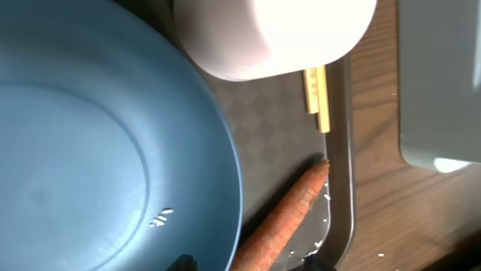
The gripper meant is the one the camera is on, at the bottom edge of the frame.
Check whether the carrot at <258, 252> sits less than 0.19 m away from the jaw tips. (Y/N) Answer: Y.
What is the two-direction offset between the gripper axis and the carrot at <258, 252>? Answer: Right: 0.008 m / down: 0.074 m.
